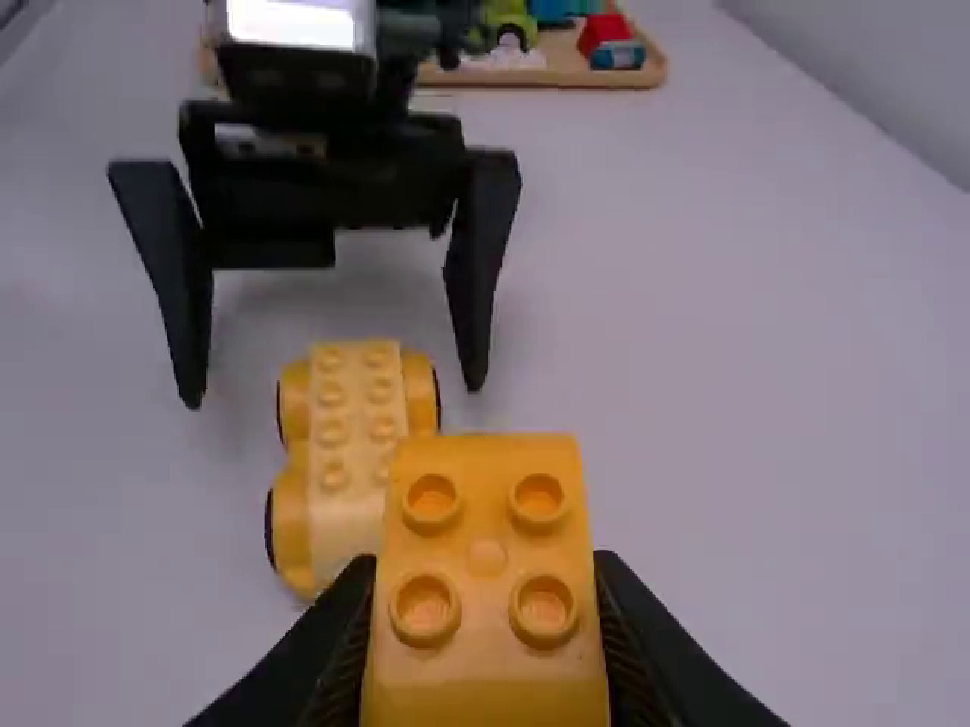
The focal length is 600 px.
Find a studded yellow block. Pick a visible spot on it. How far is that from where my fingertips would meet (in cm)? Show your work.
Where the fingertips would meet: pixel (491, 588), depth: about 9.5 cm
Studded yellow block: pixel (482, 617), depth: about 8.2 cm
Ahead = object depth - fingertip depth = 8.2 - 9.5 = -1.3 cm
Right of the fingertips: about -0.1 cm
Down from the fingertips: about -0.1 cm
Straight-line distance = sqrt(ahead^2 + right^2 + down^2) = sqrt((-1.3)^2 + (-0.1)^2 + (-0.1)^2) = 1.3 cm
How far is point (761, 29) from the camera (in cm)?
62.9
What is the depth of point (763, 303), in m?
0.314
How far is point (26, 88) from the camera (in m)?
0.408
